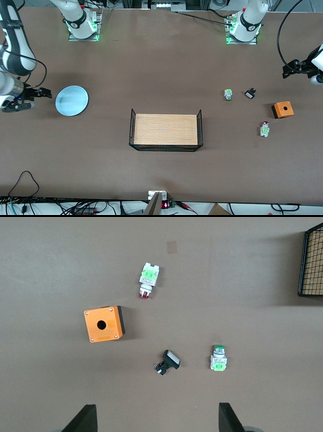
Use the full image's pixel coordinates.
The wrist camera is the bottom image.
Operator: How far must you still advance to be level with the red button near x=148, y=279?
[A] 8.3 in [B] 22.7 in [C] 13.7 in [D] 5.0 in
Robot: C
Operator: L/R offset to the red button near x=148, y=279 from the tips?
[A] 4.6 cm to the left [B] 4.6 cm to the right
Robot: A
